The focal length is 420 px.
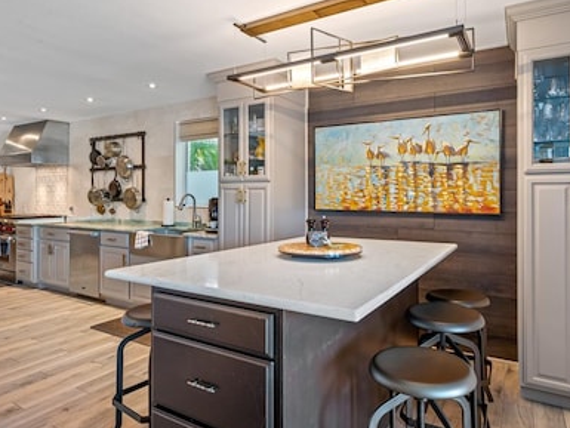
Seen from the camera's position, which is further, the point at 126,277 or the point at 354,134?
the point at 354,134

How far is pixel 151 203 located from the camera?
550 cm

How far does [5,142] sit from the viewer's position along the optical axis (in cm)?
688

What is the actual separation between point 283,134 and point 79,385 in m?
2.45

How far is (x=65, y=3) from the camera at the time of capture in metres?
2.43

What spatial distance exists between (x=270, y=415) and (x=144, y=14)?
2396 mm

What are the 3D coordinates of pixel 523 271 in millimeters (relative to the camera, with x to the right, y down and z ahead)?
(1469, 348, 2582)

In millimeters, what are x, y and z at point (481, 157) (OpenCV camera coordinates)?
(1504, -436, 3151)

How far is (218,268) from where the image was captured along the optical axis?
74.0 inches

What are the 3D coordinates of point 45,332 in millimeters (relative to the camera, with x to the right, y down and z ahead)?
(-2171, 1060, 3912)

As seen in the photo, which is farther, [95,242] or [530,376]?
[95,242]

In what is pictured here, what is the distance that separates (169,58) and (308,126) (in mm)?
1399

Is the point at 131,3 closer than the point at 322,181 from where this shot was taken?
Yes

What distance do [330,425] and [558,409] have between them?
1676 millimetres

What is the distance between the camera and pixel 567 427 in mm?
2333

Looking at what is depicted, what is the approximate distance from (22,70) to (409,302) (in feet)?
12.7

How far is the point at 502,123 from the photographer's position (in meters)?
3.07

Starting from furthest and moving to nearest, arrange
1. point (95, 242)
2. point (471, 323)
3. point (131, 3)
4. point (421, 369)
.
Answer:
point (95, 242) > point (131, 3) > point (471, 323) > point (421, 369)

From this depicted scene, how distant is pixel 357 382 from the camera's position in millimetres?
1920

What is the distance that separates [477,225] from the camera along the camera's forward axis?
3.23 meters

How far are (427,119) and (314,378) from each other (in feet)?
8.13

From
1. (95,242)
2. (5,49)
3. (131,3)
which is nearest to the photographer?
(131,3)

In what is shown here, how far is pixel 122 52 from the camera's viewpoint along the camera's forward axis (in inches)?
131
